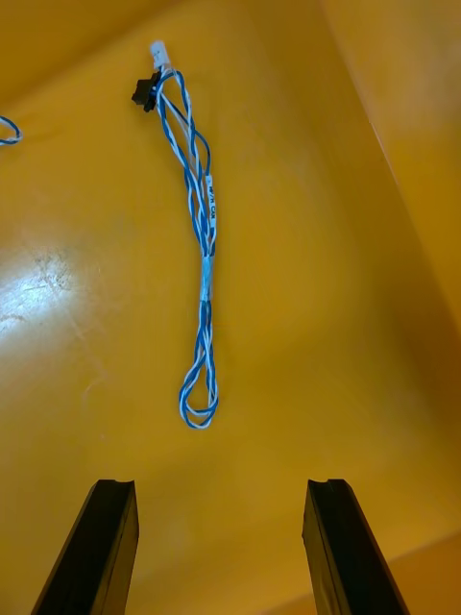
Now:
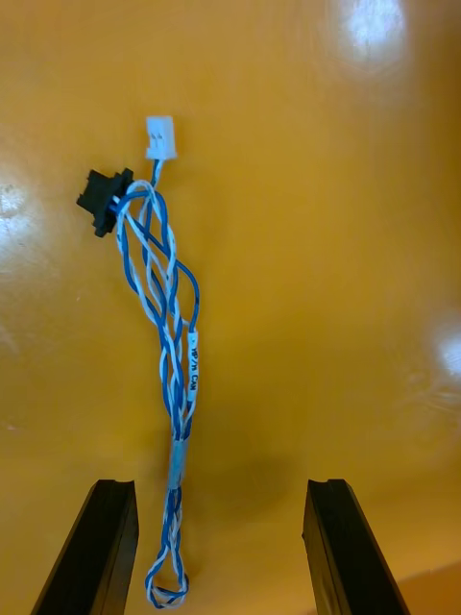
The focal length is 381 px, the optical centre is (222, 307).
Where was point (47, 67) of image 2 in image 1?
[141, 232]
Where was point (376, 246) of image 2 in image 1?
[324, 318]
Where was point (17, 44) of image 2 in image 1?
[127, 223]
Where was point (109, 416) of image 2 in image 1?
[164, 428]
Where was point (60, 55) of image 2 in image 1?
[147, 226]
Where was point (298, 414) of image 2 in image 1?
[285, 426]
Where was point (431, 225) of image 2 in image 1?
[355, 305]
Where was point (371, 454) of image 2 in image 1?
[338, 456]
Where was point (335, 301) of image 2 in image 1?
[302, 351]
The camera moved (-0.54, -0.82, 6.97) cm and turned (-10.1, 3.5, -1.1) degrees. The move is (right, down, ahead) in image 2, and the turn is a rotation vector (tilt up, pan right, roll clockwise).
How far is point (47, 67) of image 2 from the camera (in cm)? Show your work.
Match in image 1: (141, 232)
Lens distortion: small
Corrected for the turn = (141, 232) rotated by (10.1, -3.5, 1.1) degrees = (113, 155)
Disparity in y = 155 - 67 = 88 px
Pixels from centre = 155 - 307 = -152 px
Depth = (focal length * move down - pixels from centre * move ahead) / disparity = (381 * (-0.82) - (-152) * 6.97) / 88 = (-312.42 - (-1059.44)) / 88 = 747.02 / 88 = 8.5 cm
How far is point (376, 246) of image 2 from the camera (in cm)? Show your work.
Match in image 1: (324, 318)
Lens distortion: small
Corrected for the turn = (324, 318) rotated by (10.1, -3.5, 1.1) degrees = (301, 252)
Disparity in x = 301 - 376 = -75 px
Pixels from centre = 301 - 222 = 79 px
Depth = (focal length * move right - pixels from centre * move ahead) / disparity = (381 * (-0.54) - 79 * 6.97) / (-75) = (-205.74 - 550.63) / (-75) = -756.37 / (-75) = 10.1 cm
